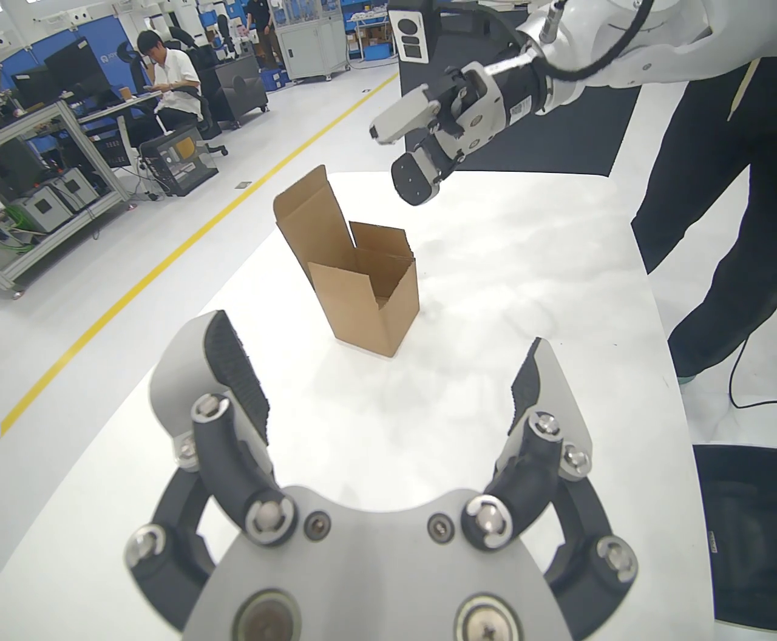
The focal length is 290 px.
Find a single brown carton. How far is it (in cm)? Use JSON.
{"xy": [371, 309], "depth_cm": 28.6}
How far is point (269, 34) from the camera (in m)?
4.187
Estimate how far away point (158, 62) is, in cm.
231.0
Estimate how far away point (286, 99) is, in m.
4.153
